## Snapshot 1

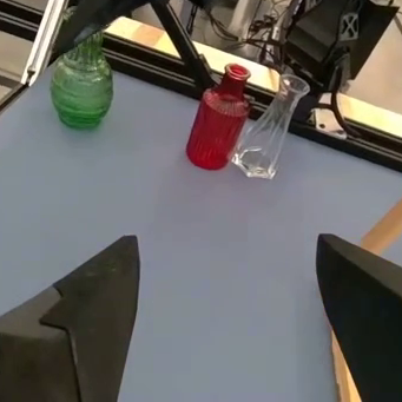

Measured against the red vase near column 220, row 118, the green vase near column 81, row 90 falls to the left in the image.
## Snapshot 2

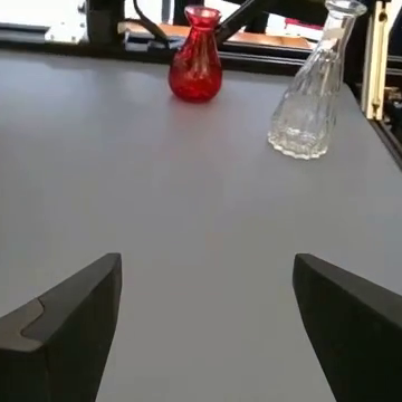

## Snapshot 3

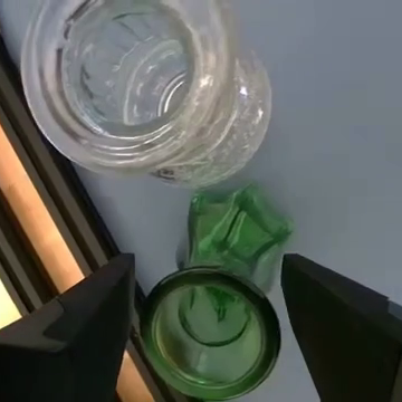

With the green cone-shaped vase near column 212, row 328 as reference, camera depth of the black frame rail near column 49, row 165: farther.
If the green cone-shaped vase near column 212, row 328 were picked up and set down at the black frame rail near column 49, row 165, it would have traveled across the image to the left.
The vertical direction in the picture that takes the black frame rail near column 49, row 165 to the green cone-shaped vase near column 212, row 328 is down.
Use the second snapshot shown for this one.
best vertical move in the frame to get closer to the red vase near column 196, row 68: up
